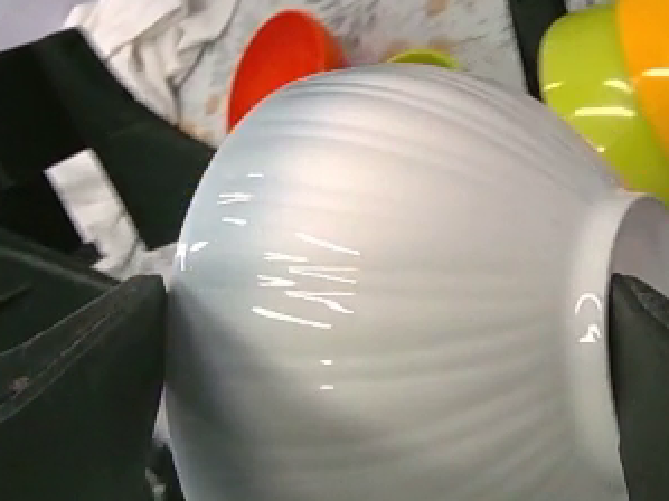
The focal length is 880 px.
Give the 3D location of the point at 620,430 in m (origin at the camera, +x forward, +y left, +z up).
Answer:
(0.136, -0.044, -0.028)

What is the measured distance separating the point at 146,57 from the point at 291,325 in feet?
2.311

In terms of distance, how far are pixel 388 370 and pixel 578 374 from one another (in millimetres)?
31

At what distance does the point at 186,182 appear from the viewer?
362 mm

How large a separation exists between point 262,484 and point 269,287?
31mm

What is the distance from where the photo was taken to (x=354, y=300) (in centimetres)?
13.6

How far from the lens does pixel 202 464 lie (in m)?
0.148

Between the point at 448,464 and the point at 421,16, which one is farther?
the point at 421,16

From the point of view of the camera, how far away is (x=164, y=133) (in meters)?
0.363

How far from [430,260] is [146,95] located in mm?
691

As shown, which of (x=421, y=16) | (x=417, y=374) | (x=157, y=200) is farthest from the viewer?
(x=421, y=16)

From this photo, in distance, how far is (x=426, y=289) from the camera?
136 mm

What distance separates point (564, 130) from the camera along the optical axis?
15.6cm

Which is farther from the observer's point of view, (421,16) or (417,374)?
(421,16)

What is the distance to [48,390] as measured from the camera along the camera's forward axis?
0.098 metres

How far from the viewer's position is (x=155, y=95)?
791 mm

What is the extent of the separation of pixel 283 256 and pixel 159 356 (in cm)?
2.5

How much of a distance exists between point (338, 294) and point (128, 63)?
70.8cm

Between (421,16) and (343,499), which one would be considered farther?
(421,16)

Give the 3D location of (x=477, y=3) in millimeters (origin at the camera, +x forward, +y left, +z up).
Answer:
(516, -86, 149)

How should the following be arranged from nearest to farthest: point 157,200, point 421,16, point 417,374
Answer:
point 417,374 < point 157,200 < point 421,16

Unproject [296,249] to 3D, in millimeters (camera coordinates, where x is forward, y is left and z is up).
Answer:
(140, 6, 0)

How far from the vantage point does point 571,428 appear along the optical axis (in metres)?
0.140
